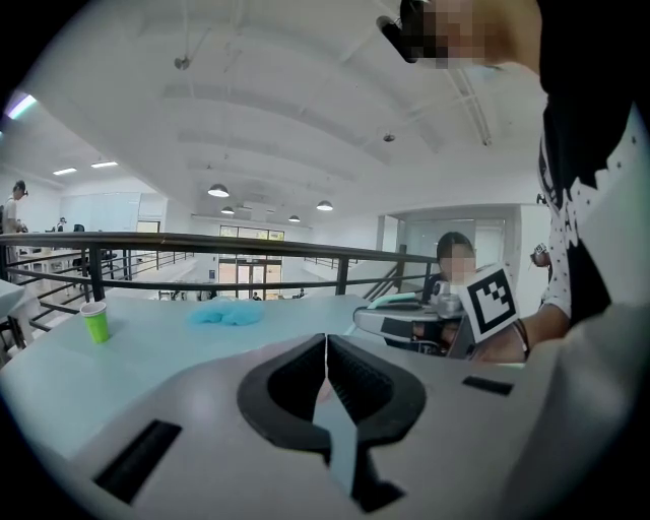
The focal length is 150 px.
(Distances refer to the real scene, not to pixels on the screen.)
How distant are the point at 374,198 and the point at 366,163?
4.058 ft

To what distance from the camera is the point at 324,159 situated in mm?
4394

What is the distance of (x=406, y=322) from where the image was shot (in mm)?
168

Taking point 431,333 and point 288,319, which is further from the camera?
point 288,319

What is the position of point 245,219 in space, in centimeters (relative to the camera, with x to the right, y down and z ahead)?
(-377.7, -195.6, 658.8)

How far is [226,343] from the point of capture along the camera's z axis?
346 millimetres

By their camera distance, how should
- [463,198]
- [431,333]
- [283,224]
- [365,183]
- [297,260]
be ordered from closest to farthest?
[431,333] < [463,198] < [365,183] < [283,224] < [297,260]

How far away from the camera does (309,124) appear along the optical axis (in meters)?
2.822

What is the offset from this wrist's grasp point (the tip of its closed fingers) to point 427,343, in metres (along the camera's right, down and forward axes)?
(0.120, 0.051, 0.052)

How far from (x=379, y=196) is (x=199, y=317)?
18.125ft

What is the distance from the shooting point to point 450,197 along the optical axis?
302.1cm

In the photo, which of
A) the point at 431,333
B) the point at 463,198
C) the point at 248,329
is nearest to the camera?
the point at 431,333

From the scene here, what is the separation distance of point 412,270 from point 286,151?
18.609 ft

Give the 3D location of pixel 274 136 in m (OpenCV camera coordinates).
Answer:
(-1.351, -3.291, 3.282)

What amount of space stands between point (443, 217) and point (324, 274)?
5.596 meters

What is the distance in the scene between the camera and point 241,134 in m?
3.024

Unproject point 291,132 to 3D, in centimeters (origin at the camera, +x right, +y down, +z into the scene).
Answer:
(-86.6, -327.5, 318.2)

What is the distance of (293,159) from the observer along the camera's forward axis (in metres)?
4.303

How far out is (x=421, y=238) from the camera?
5574 mm

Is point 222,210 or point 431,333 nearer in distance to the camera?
point 431,333

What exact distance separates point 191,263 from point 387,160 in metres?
8.730

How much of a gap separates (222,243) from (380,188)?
5.332 m

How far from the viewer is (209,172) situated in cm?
426.6

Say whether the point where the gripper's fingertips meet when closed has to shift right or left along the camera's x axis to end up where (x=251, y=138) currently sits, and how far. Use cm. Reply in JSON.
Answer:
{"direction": "left", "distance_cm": 201.8}

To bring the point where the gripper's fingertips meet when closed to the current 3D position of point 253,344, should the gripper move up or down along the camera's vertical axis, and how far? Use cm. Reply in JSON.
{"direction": "down", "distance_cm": 17.3}

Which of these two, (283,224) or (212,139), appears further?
(283,224)

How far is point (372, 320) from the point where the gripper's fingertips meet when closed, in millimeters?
103
